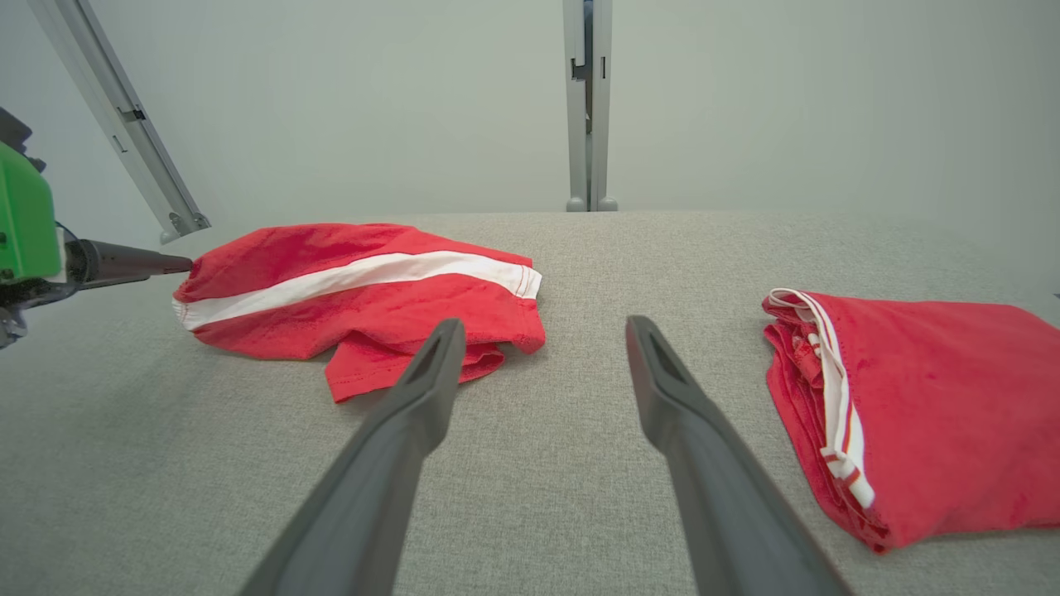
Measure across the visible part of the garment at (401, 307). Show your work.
Physical size ≈ 29.2 cm
Opposite edges: (182, 323), (535, 298)
Size in pixels = √((535 - 182)² + (323 - 298)²) = 354 px
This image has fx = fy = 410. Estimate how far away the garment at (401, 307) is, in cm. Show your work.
Distance = focal length · physical size / size in pixels = 410 · 29.2 / 354 = 33.8 cm
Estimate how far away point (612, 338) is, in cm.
31.6
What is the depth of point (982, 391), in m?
0.223
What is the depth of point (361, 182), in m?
0.955
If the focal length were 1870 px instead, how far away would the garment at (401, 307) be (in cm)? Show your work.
Distance = focal length · physical size / size in pixels = 1870 · 29.2 / 354 = 154.2 cm
